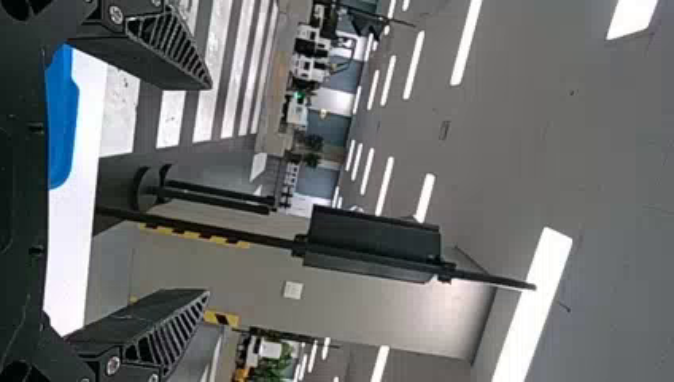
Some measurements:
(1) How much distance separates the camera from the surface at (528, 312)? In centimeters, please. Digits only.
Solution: 219.8
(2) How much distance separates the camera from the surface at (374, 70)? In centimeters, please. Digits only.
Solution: 978.5
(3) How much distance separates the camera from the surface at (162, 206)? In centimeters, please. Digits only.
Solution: 253.7
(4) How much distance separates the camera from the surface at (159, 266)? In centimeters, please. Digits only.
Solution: 238.7
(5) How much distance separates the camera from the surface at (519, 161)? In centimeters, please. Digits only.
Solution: 261.3
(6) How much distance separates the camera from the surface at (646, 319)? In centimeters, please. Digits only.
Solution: 150.0
